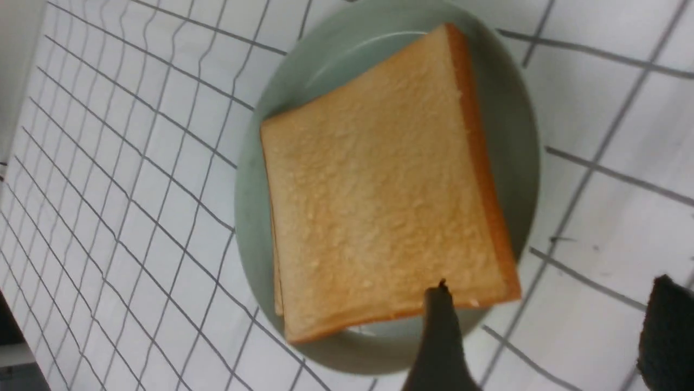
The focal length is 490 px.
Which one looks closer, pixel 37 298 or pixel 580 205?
pixel 580 205

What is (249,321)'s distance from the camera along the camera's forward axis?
1.045 feet

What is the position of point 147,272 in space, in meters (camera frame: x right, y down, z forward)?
(-0.172, 0.056, 0.406)

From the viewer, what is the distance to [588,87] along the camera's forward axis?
19.5cm

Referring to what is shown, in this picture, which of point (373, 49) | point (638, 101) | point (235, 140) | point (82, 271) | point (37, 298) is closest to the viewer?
point (638, 101)

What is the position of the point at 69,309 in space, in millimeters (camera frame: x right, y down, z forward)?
(-285, 104, 488)

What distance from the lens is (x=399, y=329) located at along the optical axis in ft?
0.806

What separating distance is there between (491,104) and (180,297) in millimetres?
276

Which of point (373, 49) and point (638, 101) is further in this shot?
point (373, 49)

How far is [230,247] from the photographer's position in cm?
33.7

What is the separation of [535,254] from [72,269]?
0.459 metres

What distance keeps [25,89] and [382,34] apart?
575 mm

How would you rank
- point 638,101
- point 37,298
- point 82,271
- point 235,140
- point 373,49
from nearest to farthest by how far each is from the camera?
1. point 638,101
2. point 373,49
3. point 235,140
4. point 82,271
5. point 37,298

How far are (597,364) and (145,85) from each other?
0.412 metres

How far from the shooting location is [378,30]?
0.812ft

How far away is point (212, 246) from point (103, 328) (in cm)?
17.2

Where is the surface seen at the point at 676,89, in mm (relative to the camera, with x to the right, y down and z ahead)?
(114, -41, 176)

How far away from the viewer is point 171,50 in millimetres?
416

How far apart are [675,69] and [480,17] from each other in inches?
3.39

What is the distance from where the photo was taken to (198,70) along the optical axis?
0.385 meters

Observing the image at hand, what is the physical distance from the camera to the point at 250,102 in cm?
33.4

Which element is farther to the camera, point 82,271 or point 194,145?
point 82,271

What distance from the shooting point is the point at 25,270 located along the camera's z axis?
567 mm
